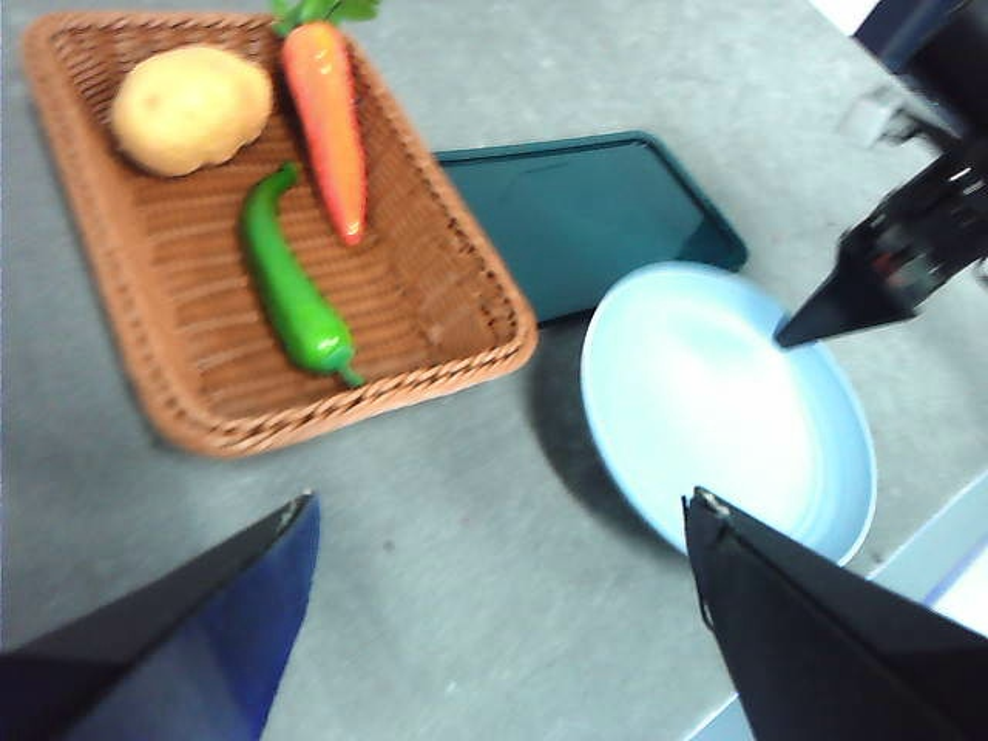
**Question:** How far into the scene is the carrot at pixel (328, 127), counting from the camera?
**Answer:** 43.0 cm

**Question:** Is the dark green tray at pixel (581, 209) nearer to the camera than the wicker basket at pixel (462, 249), or the other way round?
**Answer:** The wicker basket

**Question:** Need to know how long the potato at pixel (189, 107) is before moving on.
**Answer:** 9.6 cm

